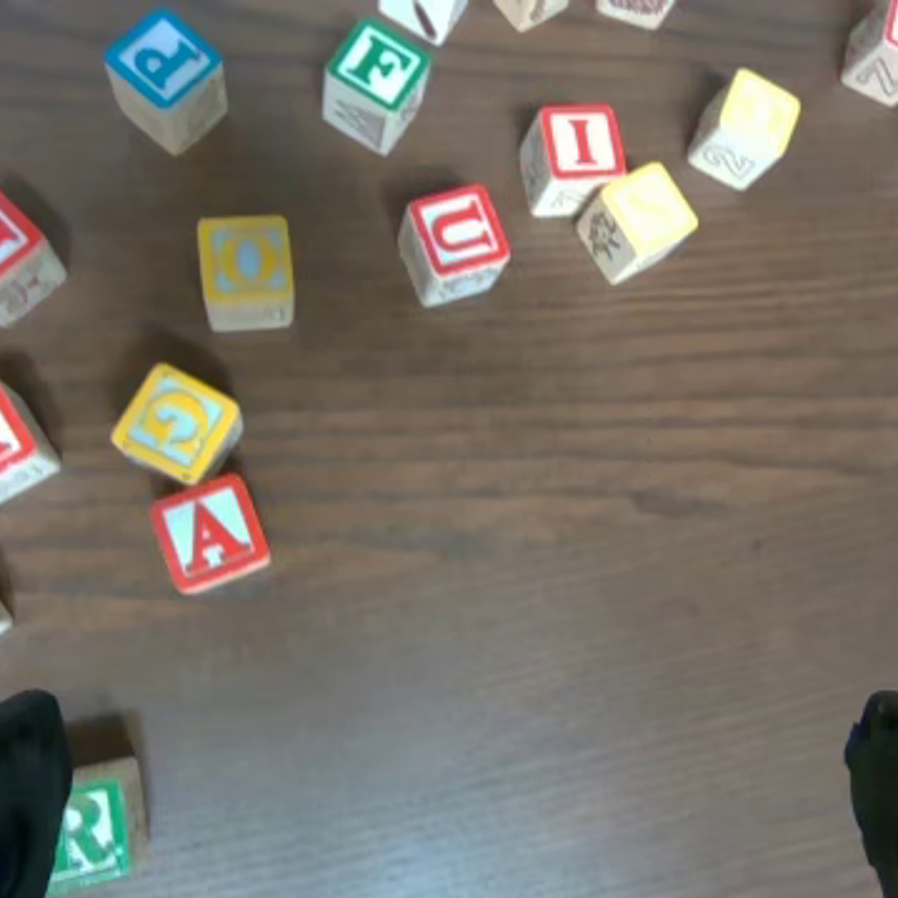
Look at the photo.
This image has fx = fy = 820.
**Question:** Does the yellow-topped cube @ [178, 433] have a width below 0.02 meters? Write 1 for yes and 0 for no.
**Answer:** 0

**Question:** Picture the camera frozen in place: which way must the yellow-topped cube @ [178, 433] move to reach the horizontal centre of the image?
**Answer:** right

